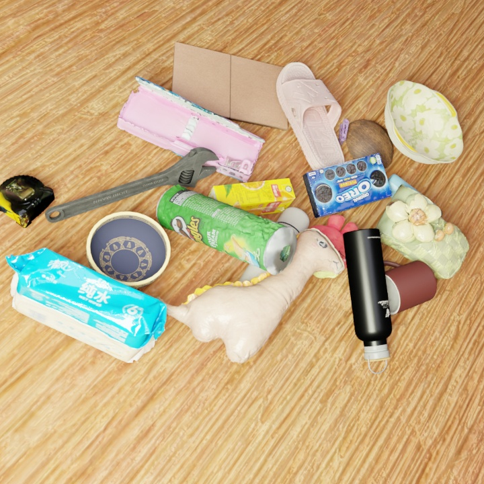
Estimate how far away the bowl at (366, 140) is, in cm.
118.8
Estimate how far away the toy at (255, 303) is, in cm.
89.8
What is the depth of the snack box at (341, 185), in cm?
109.2
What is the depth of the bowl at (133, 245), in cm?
88.6
